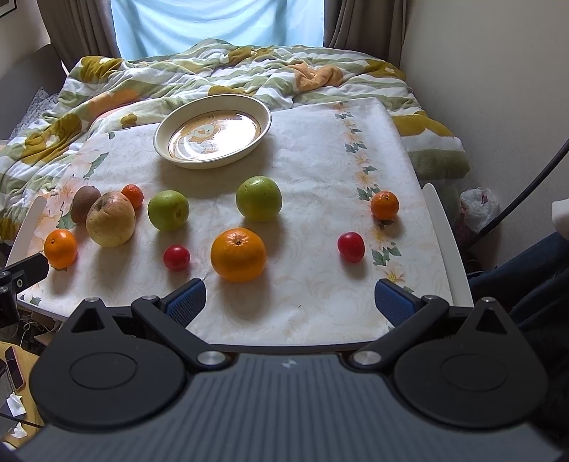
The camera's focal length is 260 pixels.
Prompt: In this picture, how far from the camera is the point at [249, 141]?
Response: Approximately 16 inches

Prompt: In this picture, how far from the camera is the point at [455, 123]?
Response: Approximately 32 inches

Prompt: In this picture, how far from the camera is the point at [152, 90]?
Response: Approximately 34 inches

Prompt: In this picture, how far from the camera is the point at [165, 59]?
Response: Approximately 44 inches

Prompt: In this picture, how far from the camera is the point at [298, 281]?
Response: Approximately 11 inches

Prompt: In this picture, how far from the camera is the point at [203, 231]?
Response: Approximately 12 inches

